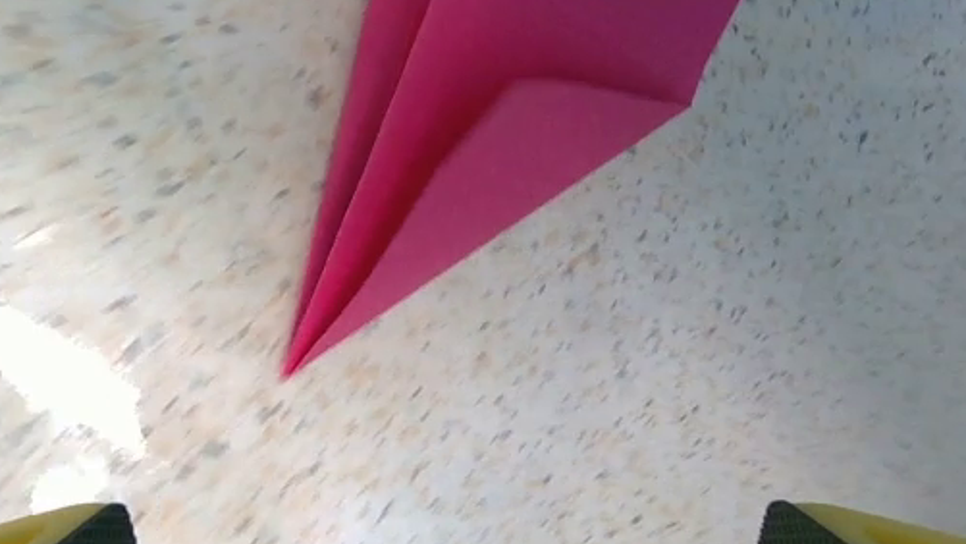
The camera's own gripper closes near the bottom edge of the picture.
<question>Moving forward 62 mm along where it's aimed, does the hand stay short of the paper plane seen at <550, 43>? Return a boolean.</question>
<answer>true</answer>
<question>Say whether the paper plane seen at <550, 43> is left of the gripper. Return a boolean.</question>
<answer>false</answer>
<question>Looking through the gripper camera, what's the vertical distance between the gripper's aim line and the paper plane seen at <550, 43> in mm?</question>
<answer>up 40 mm</answer>
